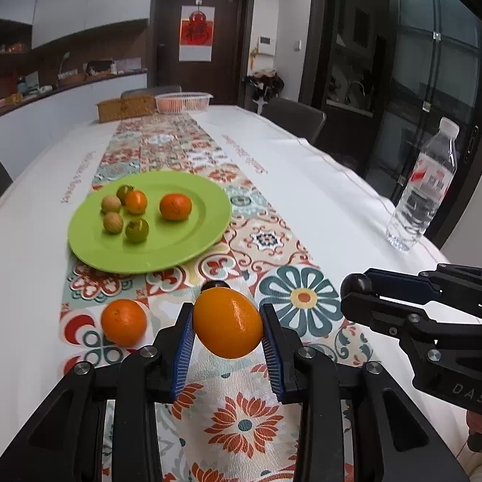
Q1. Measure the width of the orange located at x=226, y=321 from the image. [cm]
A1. 3.8 cm

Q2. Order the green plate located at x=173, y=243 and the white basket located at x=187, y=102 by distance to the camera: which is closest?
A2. the green plate

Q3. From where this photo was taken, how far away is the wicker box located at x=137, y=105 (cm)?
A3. 76.8 cm

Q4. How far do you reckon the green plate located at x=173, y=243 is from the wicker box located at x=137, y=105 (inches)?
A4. 33.7 in

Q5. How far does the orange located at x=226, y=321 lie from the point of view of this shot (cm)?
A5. 10.2 cm

